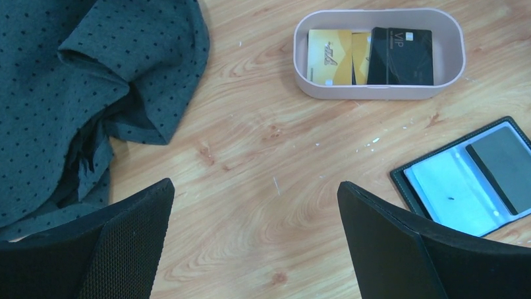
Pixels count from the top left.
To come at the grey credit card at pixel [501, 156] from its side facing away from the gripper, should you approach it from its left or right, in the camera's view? right
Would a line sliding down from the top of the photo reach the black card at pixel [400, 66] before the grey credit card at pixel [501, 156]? yes
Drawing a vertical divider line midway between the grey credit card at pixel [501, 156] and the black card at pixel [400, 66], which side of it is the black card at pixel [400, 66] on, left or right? left
